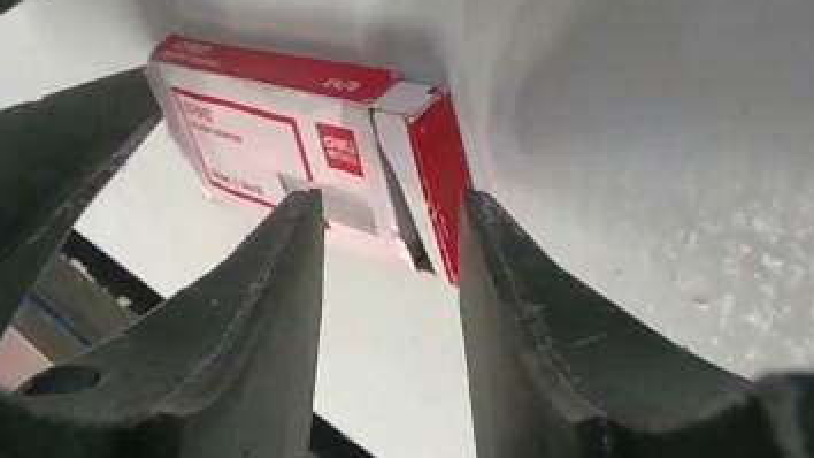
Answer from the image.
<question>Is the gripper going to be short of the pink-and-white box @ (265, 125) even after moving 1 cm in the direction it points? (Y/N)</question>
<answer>Y</answer>
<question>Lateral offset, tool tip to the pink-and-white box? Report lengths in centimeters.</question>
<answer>left 2.4 cm</answer>
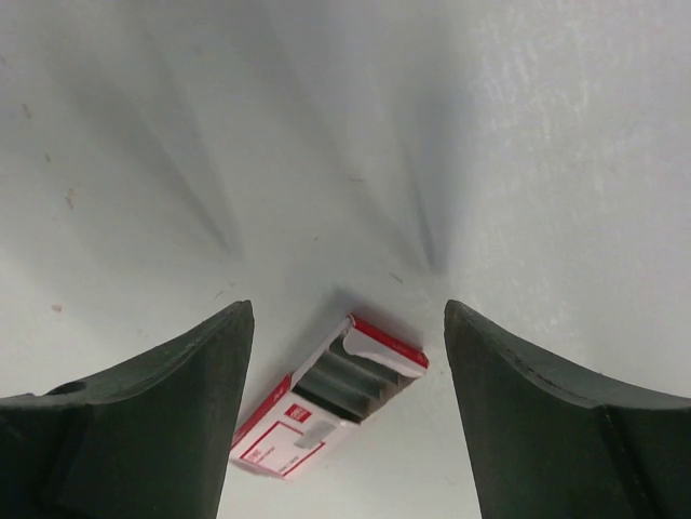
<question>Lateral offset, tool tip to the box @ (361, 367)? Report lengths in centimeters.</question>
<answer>right 0.6 cm</answer>
